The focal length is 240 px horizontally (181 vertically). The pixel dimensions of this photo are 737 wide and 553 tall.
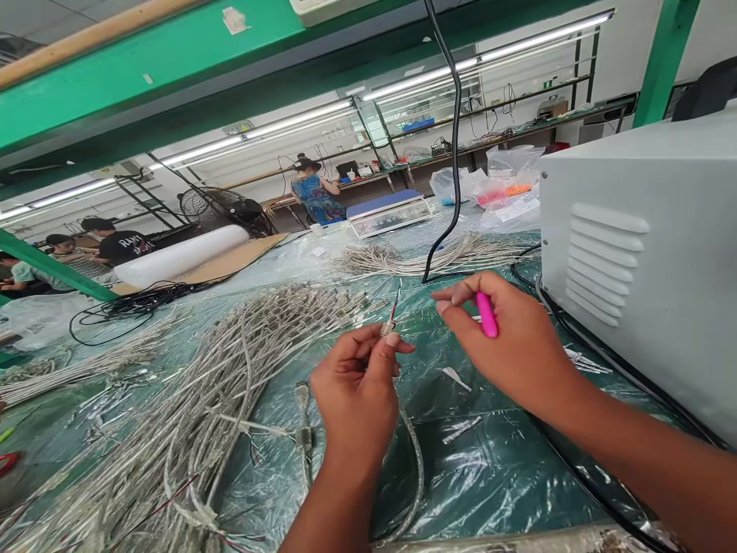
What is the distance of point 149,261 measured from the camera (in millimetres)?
1099

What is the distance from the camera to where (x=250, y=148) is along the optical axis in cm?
313.3

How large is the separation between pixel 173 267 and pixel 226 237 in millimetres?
280

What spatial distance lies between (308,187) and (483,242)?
7.763 ft

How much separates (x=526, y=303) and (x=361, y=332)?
0.436 ft

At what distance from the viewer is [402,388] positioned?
28.8 centimetres

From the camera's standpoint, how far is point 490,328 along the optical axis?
153 mm

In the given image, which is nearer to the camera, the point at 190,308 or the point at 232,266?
the point at 190,308

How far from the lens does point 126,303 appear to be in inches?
42.34

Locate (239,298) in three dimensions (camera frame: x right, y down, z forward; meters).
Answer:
(-0.378, 0.087, 0.791)

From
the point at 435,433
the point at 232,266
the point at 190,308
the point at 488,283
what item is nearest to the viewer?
the point at 488,283

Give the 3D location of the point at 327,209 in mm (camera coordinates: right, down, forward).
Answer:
(-401, -928, 2657)

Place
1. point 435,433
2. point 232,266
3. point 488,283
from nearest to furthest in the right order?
point 488,283 < point 435,433 < point 232,266

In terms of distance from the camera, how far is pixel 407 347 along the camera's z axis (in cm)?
22.0

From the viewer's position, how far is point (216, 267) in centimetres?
110.8

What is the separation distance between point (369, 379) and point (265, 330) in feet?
1.136

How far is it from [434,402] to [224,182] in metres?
4.192

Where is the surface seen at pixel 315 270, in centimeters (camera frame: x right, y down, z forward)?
(-15.3, -2.1, 77.4)

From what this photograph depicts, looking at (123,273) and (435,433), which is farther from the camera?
(123,273)

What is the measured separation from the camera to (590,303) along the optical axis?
0.223 meters

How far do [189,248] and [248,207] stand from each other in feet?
1.595

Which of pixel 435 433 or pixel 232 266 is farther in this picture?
pixel 232 266

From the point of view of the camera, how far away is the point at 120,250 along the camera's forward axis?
3.288m
